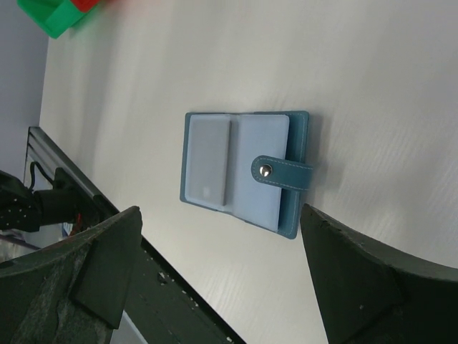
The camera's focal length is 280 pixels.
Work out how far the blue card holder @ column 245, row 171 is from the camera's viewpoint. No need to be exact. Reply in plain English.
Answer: The blue card holder sits about 0.26 meters away.
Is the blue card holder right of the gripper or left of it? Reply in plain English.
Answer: Hmm, right.
